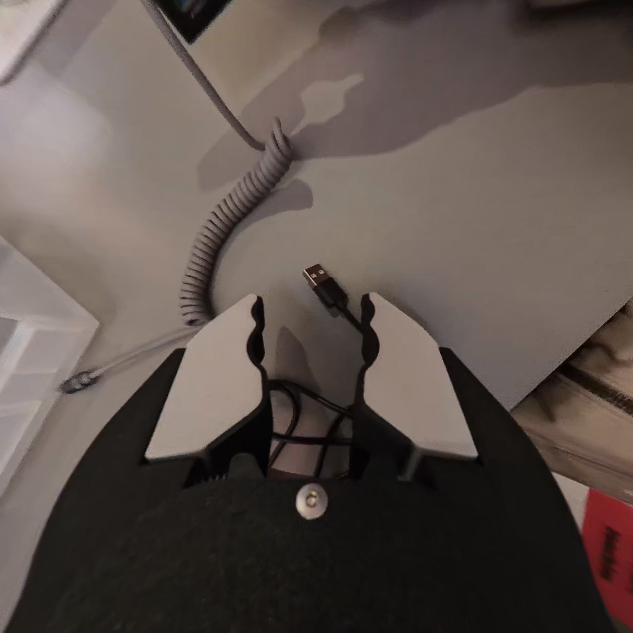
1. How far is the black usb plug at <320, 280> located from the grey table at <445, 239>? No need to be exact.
About 3 in.
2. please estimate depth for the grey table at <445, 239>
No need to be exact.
Around 6 in.
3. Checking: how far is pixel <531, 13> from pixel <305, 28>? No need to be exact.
approx 5 in
